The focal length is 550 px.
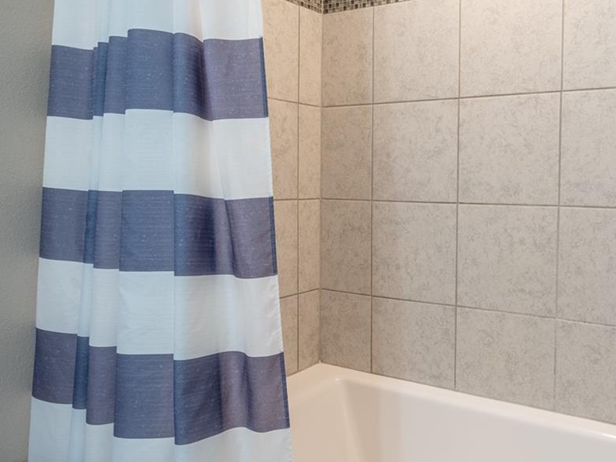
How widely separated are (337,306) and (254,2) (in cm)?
123

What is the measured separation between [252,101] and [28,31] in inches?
21.9

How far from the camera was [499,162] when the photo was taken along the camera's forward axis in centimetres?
163

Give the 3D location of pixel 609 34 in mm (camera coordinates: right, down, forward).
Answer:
(851, -558, 1387)

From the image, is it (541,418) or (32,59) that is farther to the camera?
(541,418)

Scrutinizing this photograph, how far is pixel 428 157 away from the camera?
1.79 m

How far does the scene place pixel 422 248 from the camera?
1.84 m

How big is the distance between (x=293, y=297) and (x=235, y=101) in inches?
40.4

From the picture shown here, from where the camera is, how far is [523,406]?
166cm

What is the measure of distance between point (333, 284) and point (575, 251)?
0.91 meters

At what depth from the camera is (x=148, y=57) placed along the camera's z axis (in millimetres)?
1143

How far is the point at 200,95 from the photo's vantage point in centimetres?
117

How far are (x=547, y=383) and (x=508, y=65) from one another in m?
0.99

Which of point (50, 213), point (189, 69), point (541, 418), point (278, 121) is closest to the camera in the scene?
point (189, 69)

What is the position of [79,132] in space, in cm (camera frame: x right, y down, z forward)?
(-49, -22, 131)

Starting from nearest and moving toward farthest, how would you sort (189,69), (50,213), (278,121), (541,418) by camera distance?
1. (189,69)
2. (50,213)
3. (541,418)
4. (278,121)

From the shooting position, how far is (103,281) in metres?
1.22

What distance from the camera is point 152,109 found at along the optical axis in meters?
1.16

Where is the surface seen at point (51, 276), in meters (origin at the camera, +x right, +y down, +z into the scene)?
(-0.54, 0.09, 1.34)

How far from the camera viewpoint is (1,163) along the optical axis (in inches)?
51.6

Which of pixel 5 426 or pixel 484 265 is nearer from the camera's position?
pixel 5 426

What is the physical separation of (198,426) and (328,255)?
1.03 metres

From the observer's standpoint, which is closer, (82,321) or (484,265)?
(82,321)
